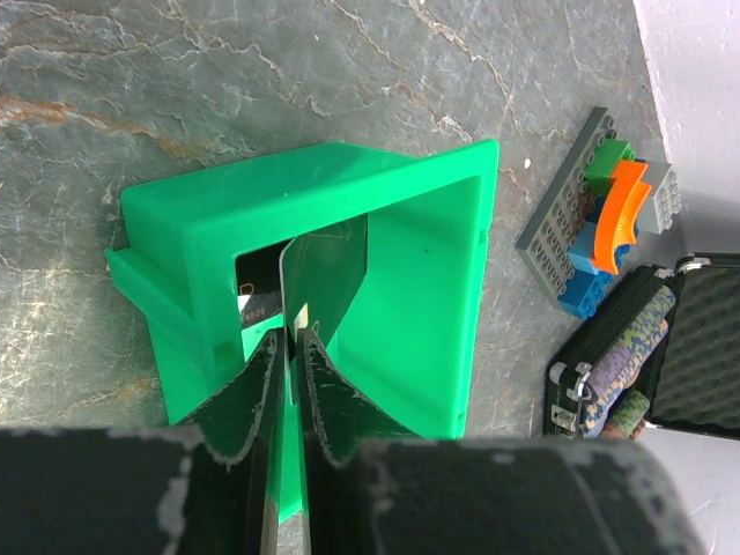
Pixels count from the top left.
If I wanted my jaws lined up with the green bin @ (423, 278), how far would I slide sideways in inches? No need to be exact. Right by 2 in
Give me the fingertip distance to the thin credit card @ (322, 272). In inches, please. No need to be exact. 2 in
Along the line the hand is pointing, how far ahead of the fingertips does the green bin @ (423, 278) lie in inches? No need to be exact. 2 in
